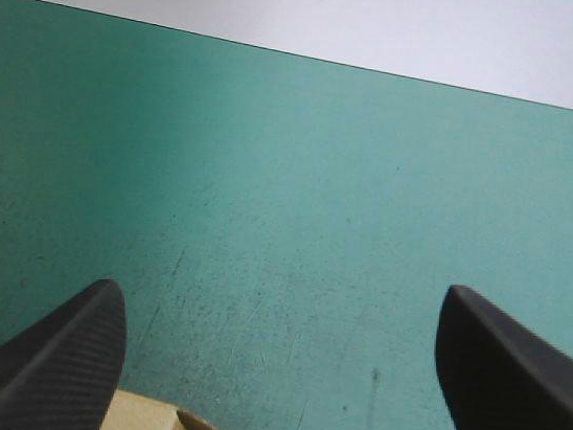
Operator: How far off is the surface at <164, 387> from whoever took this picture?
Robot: 426 millimeters.
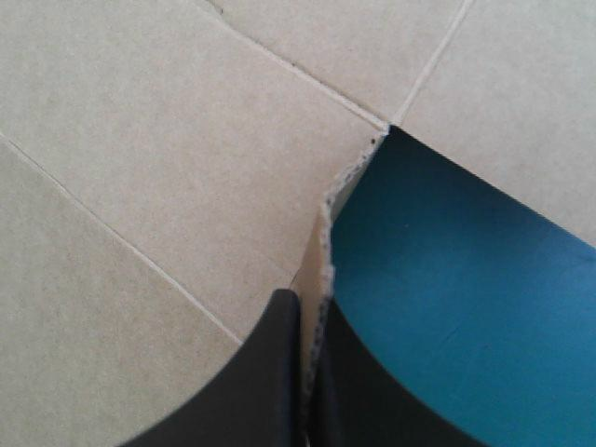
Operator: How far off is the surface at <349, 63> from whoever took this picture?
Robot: 178 millimeters.
